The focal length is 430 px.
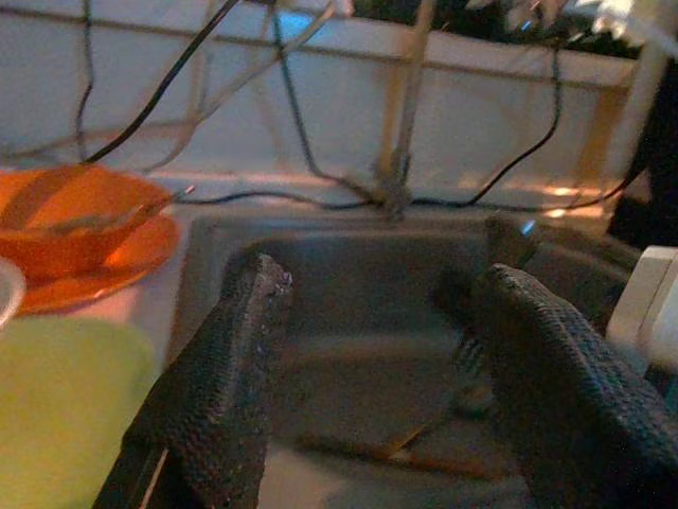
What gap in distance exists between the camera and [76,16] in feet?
1.426

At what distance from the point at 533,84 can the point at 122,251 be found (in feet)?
1.893

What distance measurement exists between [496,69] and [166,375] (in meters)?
0.622

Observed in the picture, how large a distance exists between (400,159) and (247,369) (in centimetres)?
52.3

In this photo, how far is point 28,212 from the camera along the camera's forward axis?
39.6cm

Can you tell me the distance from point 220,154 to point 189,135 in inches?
1.74

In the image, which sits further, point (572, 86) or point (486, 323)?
point (572, 86)

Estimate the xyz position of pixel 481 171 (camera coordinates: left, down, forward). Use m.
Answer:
(-0.215, -0.137, 0.661)

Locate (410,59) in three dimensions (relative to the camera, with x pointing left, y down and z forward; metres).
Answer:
(-0.084, -0.244, 0.521)

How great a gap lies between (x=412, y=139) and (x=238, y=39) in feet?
0.868

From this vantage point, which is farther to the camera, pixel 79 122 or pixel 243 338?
pixel 79 122

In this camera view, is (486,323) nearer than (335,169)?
Yes

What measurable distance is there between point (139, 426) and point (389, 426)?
478mm

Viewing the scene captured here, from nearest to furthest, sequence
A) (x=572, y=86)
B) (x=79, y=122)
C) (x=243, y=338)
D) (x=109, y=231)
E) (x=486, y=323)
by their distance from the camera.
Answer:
(x=243, y=338) → (x=486, y=323) → (x=109, y=231) → (x=79, y=122) → (x=572, y=86)

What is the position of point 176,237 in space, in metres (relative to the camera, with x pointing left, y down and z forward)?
(0.161, -0.023, 0.418)

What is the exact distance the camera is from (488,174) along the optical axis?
66.5cm

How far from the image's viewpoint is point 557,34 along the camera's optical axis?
53.8cm

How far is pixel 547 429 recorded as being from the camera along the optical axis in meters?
0.069

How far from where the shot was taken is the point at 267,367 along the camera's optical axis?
0.261 ft

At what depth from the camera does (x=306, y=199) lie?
0.588 meters

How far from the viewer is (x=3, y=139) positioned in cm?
47.0

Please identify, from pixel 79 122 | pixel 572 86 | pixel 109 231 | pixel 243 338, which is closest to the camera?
pixel 243 338

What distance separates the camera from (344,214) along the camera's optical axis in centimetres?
56.9
